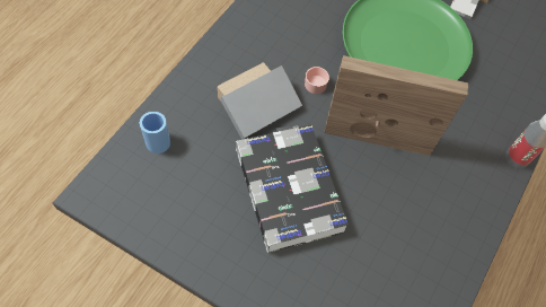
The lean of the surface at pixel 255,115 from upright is 60 deg.
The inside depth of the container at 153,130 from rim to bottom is 6.5 centimeters.
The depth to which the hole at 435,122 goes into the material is 1.0 centimeters.
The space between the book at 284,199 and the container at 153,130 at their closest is 12.1 centimeters.
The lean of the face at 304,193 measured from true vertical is 90 deg.
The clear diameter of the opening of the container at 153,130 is 3.6 centimeters.
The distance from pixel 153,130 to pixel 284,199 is 27.5 centimeters.
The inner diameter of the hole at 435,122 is 2.4 centimeters.
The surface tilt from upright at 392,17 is 90 deg.
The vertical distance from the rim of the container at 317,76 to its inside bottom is 2.3 centimeters.
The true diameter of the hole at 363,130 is 5.0 centimeters.
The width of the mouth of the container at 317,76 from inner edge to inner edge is 4.3 centimeters.
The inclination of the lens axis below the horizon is 60 deg.
